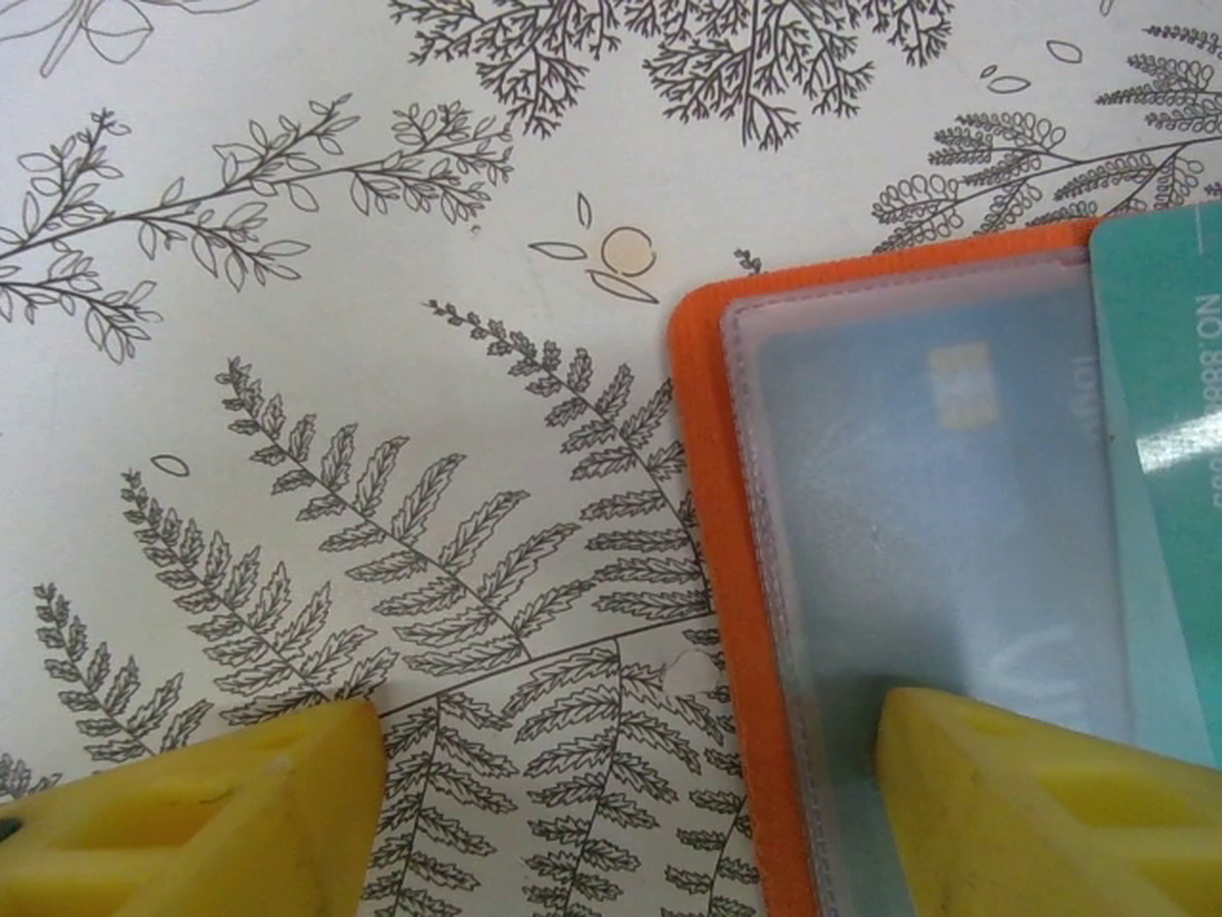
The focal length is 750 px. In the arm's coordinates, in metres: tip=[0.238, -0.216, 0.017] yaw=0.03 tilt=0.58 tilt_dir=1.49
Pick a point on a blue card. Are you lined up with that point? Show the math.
Blue card: at (955, 497)
Going straight down, the gripper lands at: (629, 724)
Gap right in the image ~ 0.043 m
Gap up in the image ~ 0.029 m
Image right, in the arm's axes = (cos(yaw), sin(yaw)) = (cos(0.03), sin(0.03)) = (1.000, 0.030)
Image up, in the arm's axes = (-sin(yaw), cos(yaw)) = (-0.030, 1.000)
Move = gap right * image right + gap up * image up = 0.043 * (1.000, 0.030) + 0.029 * (-0.030, 1.000) = (0.042, 0.030) m
Target = tip + move = (0.238, -0.216) + (0.042, 0.030) = (0.280, -0.186) m
Distance to move = sqrt(0.042**2 + 0.030**2) = 0.052 m
Lined up (within 0.02 m)? 0.052 >= 0.02, so no
